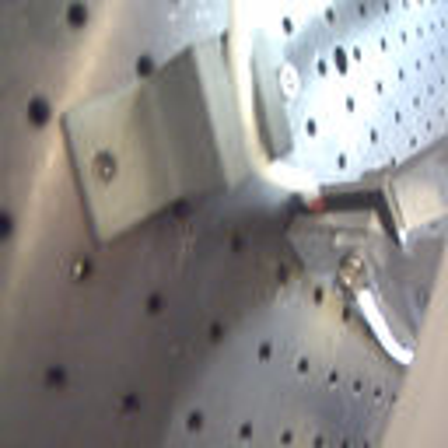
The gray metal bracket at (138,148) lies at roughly 10.2 cm from the camera.
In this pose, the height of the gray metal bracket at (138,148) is 2.8 cm.
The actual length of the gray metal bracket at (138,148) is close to 4.4 cm.
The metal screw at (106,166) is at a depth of 10.4 cm.
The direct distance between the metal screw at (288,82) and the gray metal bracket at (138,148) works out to 6.4 cm.
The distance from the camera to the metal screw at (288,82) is 13.5 cm.
